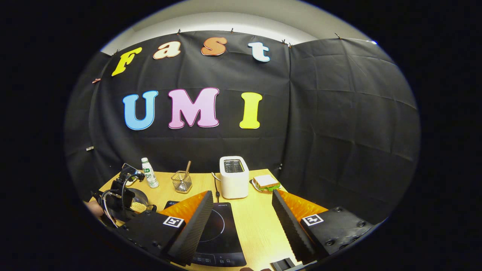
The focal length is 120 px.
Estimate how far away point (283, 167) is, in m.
1.10
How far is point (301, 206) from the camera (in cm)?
8.8
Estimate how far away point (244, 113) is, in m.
0.94
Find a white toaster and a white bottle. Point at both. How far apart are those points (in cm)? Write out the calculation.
White toaster: at (233, 168), depth ≈ 54.9 cm
White bottle: at (148, 169), depth ≈ 49.6 cm
Offset across the image ≈ 48.1 cm
Depth offset = 54.9 − 49.6 = 5.3 cm
Total distance = √(offset across the image² + depth offset²) = √(48.1² + 5.3²) = 48.4 cm
